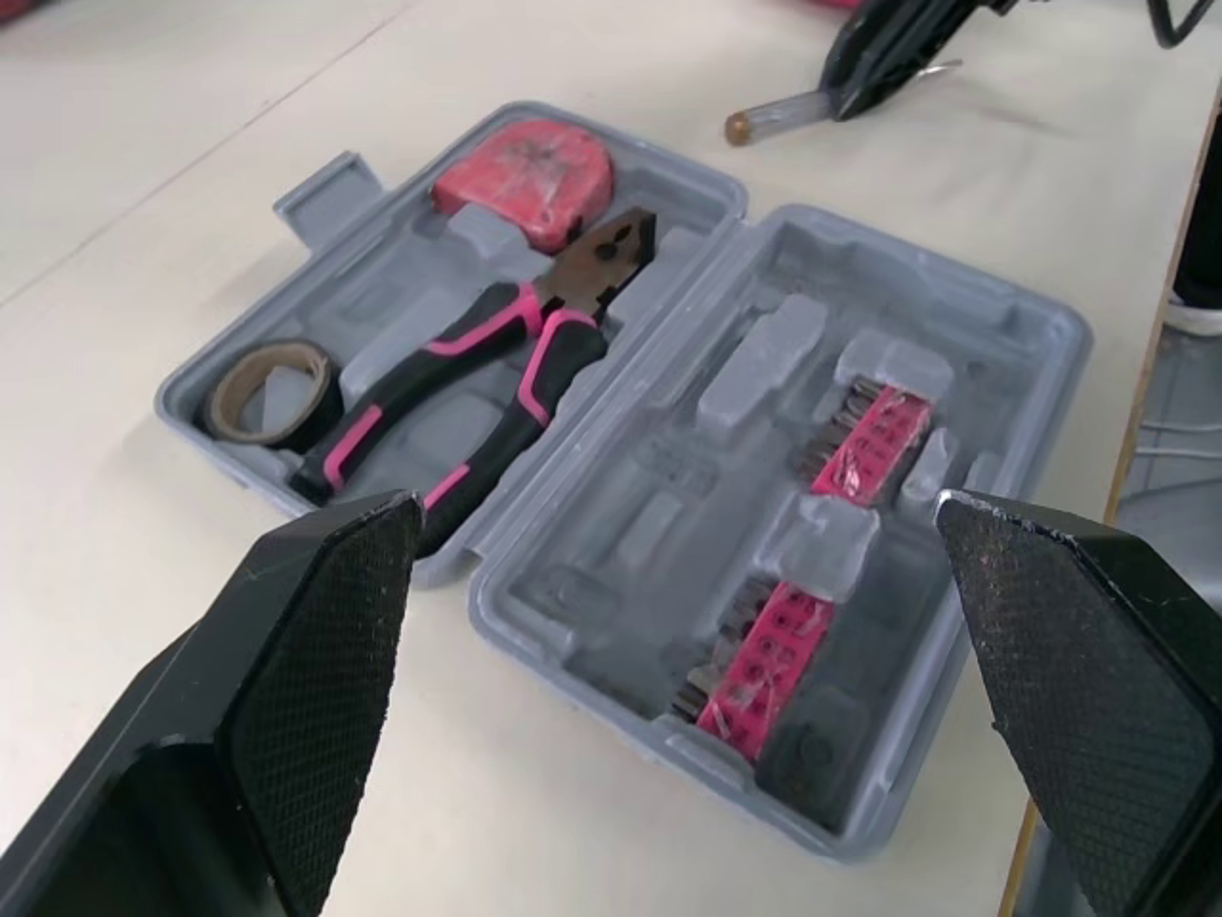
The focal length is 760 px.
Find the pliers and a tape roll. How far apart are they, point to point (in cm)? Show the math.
Pliers: at (558, 310), depth ≈ 25.2 cm
Tape roll: at (308, 358), depth ≈ 24.9 cm
Gap across the image ≈ 8.5 cm
Depth gap = 25.2 - 24.9 = 0.3 cm
Distance = √(gap across the image² + depth gap²) = √(8.5² + 0.3²) = 8.5 cm
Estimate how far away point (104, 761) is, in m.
0.056
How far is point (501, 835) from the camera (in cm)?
19.1
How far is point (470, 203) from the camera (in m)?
0.287
